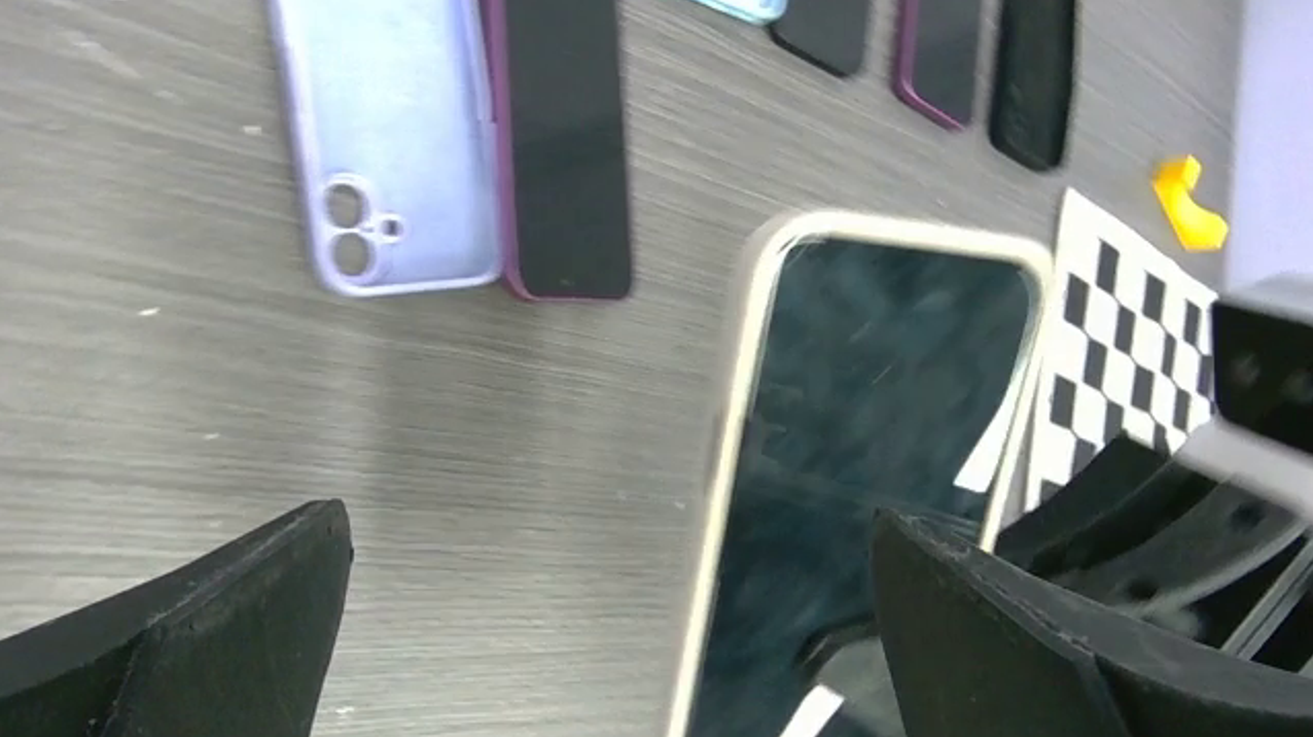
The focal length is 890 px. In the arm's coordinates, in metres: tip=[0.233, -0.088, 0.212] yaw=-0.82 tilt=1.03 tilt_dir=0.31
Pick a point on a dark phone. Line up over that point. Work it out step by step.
Dark phone: pixel (562, 118)
Spot straight below the gripper: (277, 466)
Offset right in the picture ≈ 0.110 m
Offset up in the picture ≈ 0.143 m
Picture right, in the arm's axes = (cos(yaw), sin(yaw)) = (cos(-0.82), sin(-0.82)) = (0.682, -0.731)
Picture up, in the arm's axes = (-sin(yaw), cos(yaw)) = (0.731, 0.682)
Move = offset right × picture right + offset up × picture up = 0.110 × (0.682, -0.731) + 0.143 × (0.731, 0.682) = (0.180, 0.017) m
New position = tip + move = (0.233, -0.088) + (0.180, 0.017) = (0.413, -0.071) m
Length of the move = √(0.180² + 0.017²) = 0.181 m
Already lined up (within 0.02 m)? 0.181 ≥ 0.02, so no
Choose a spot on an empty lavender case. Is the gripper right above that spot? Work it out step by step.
Empty lavender case: pixel (377, 97)
Spot straight below the gripper: (277, 466)
Offset right in the picture ≈ 0.033 m
Offset up in the picture ≈ 0.138 m
Picture right, in the arm's axes = (cos(yaw), sin(yaw)) = (cos(-0.82), sin(-0.82)) = (0.682, -0.731)
Picture up, in the arm's axes = (-sin(yaw), cos(yaw)) = (0.731, 0.682)
Move = offset right × picture right + offset up × picture up = 0.033 × (0.682, -0.731) + 0.138 × (0.731, 0.682) = (0.123, 0.070) m
New position = tip + move = (0.233, -0.088) + (0.123, 0.070) = (0.356, -0.018) m
Length of the move = √(0.123² + 0.070²) = 0.142 m
Lined up (within 0.02 m)? 0.142 ≥ 0.02, so no
